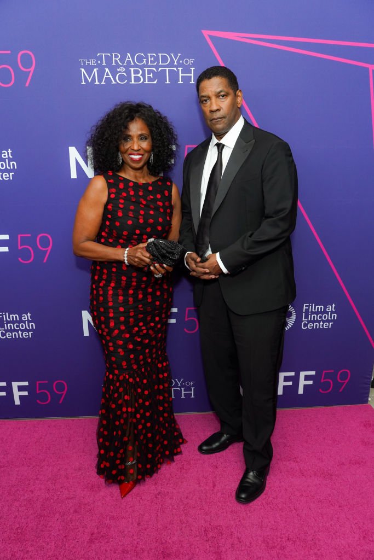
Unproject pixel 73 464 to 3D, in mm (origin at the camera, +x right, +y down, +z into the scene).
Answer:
(-637, 1031, 2330)

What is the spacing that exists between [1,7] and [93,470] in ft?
8.02

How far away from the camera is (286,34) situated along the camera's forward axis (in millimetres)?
2170

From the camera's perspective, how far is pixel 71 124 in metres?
2.23

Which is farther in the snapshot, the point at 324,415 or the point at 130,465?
the point at 324,415

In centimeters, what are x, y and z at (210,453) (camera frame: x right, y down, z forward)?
(14, 100, 240)

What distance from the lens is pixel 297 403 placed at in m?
2.83

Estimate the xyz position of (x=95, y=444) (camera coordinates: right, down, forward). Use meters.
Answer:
(-0.55, 0.99, 2.50)

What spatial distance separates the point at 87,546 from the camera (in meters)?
1.81

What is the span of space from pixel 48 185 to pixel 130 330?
3.12 feet

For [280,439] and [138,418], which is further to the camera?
[280,439]

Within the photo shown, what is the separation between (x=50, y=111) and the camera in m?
2.21

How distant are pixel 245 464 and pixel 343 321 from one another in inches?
42.6

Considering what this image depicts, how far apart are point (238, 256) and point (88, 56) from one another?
1.31m

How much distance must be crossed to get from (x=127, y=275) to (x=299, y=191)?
1.11 metres

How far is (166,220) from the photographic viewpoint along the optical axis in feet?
6.71

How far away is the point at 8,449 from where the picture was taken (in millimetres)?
2457

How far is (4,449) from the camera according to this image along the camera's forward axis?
2461 mm

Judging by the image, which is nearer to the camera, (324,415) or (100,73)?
(100,73)

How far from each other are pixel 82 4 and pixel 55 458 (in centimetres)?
243

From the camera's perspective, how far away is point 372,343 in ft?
9.01
